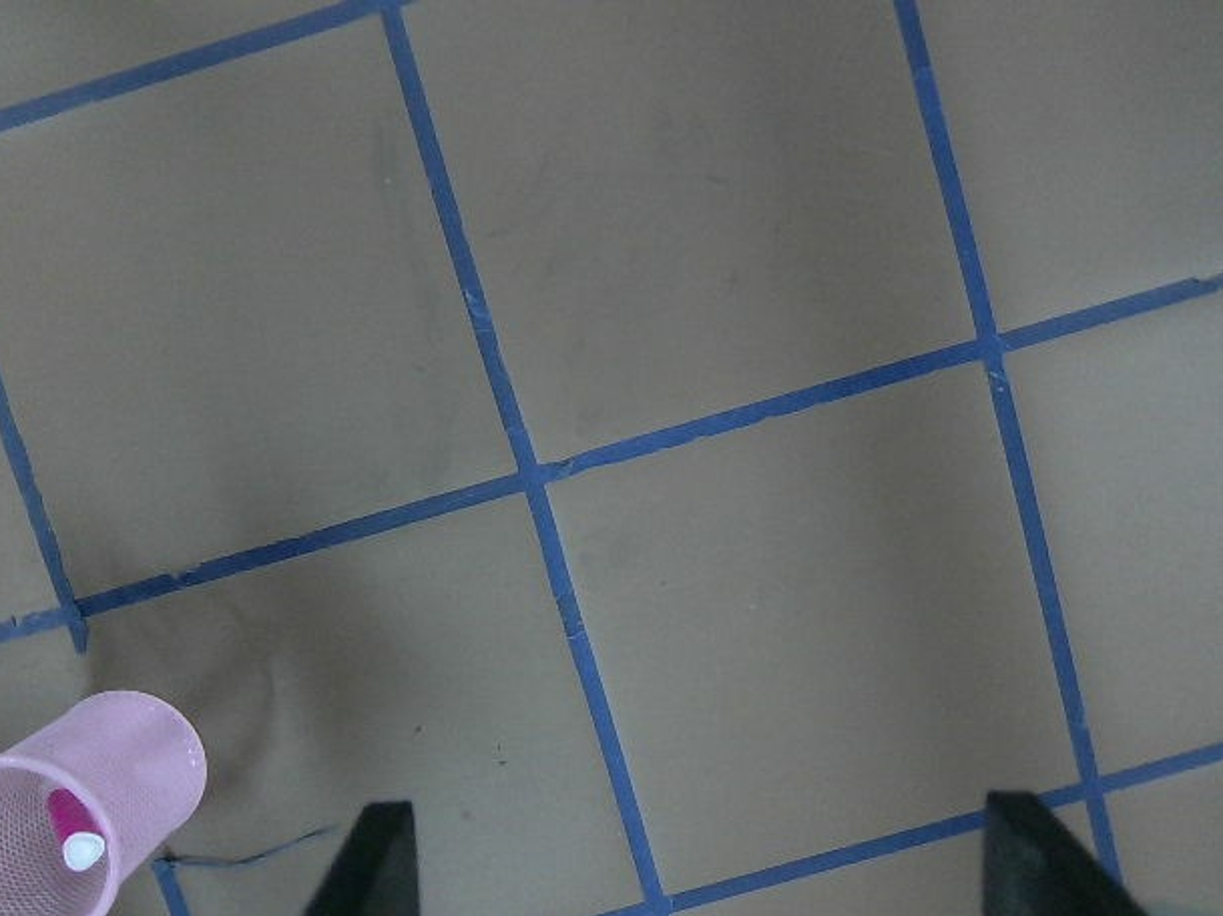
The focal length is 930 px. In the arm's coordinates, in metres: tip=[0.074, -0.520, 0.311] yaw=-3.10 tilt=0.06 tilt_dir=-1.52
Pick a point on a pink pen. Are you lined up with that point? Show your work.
Pink pen: pixel (79, 852)
Spot straight below the gripper: (650, 562)
Gap right in the picture ≈ -0.234 m
Gap up in the picture ≈ -0.097 m
Picture right, in the arm's axes = (cos(yaw), sin(yaw)) = (cos(-3.10), sin(-3.10)) = (-0.999, -0.042)
Picture up, in the arm's axes = (-sin(yaw), cos(yaw)) = (0.042, -0.999)
Move = gap right · picture right + gap up · picture up = -0.234 · (-0.999, -0.042) + (-0.097) · (0.042, -0.999) = (0.230, 0.107) m
New position = tip + move = (0.074, -0.520) + (0.230, 0.107) = (0.304, -0.413) m
Distance to move = √(0.230² + 0.107²) = 0.254 m
Lined up (within 0.02 m)? 0.254 ≥ 0.02, so no
